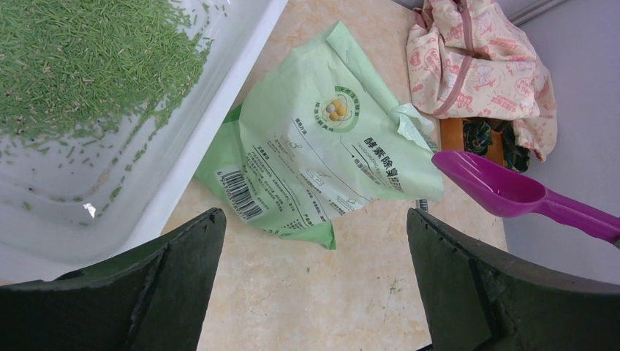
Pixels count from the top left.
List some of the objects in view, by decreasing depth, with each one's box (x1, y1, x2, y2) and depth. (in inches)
1. pink floral fabric bag: [407, 0, 557, 161]; 25.0 in
2. purple plastic scoop: [432, 151, 620, 246]; 13.6 in
3. green plastic bag: [195, 22, 443, 249]; 12.3 in
4. white plastic litter box: [0, 0, 287, 282]; 12.1 in

